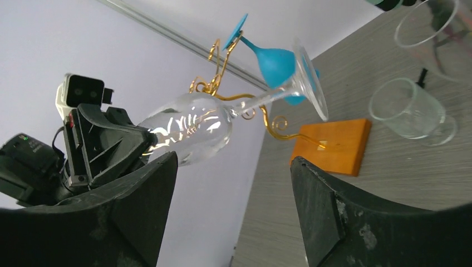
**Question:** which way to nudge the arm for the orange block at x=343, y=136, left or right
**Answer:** right

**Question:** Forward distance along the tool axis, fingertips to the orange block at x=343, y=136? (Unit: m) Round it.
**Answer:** 0.25 meters

